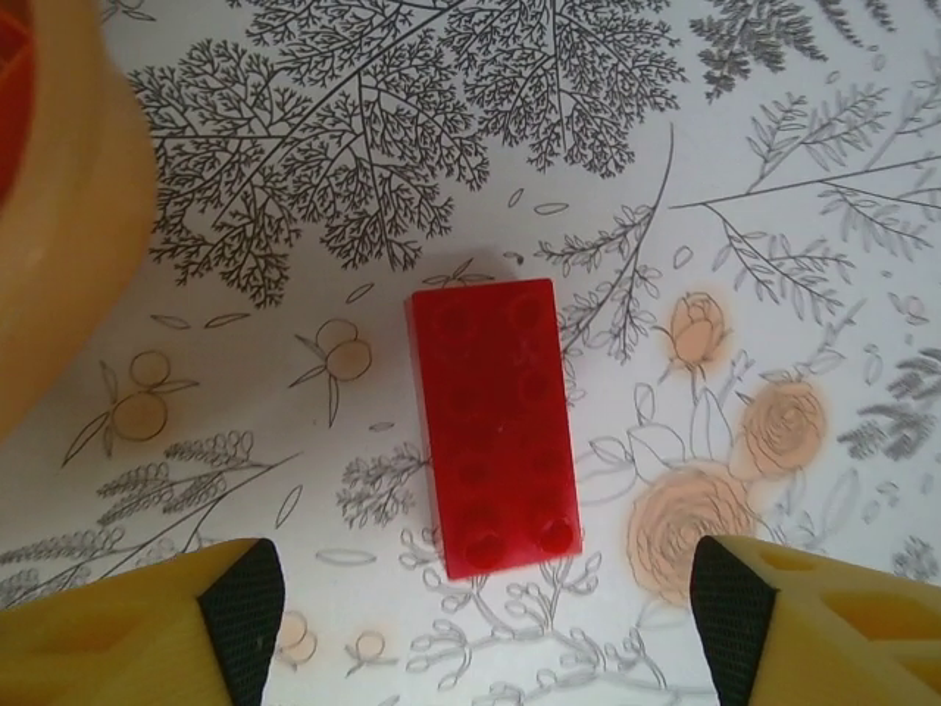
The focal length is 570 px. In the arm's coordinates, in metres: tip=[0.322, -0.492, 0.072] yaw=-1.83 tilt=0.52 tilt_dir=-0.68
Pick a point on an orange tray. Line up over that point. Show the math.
Orange tray: at (66, 249)
Spot straight below the gripper: (452, 516)
Gap right in the picture: about -0.059 m
Gap up in the picture: about 0.050 m
Picture right, in the arm's axes = (cos(yaw), sin(yaw)) = (cos(-1.83), sin(-1.83)) = (-0.256, -0.967)
Picture up, in the arm's axes = (-sin(yaw), cos(yaw)) = (0.967, -0.256)
Move = gap right * picture right + gap up * picture up = -0.059 * (-0.256, -0.967) + 0.050 * (0.967, -0.256) = (0.063, 0.044) m
Goal = tip + move = (0.322, -0.492) + (0.063, 0.044) = (0.385, -0.448) m
Length of the move = sqrt(0.063^2 + 0.044^2) = 0.077 m
Lined up before the move (within 0.02 m)? 0.077 >= 0.02, so no
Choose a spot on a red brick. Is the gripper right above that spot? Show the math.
Red brick: at (493, 427)
Spot straight below the gripper: (452, 516)
Gap right in the picture: about 0.009 m
Gap up in the picture: about 0.020 m
Picture right, in the arm's axes = (cos(yaw), sin(yaw)) = (cos(-1.83), sin(-1.83)) = (-0.256, -0.967)
Picture up, in the arm's axes = (-sin(yaw), cos(yaw)) = (0.967, -0.256)
Move = gap right * picture right + gap up * picture up = 0.009 * (-0.256, -0.967) + 0.020 * (0.967, -0.256) = (0.017, -0.014) m
Goal = tip + move = (0.322, -0.492) + (0.017, -0.014) = (0.339, -0.506) m
Length of the move = sqrt(0.017^2 + (-0.014)^2) = 0.022 m
Lined up (within 0.02 m)? 0.022 >= 0.02, so no
